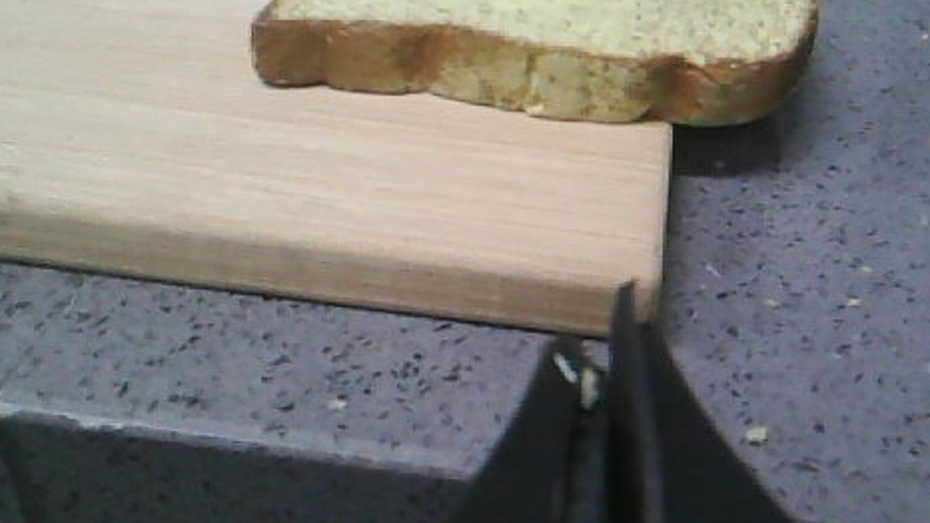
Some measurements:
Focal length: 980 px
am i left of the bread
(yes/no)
no

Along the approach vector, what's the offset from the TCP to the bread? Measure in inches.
7 inches

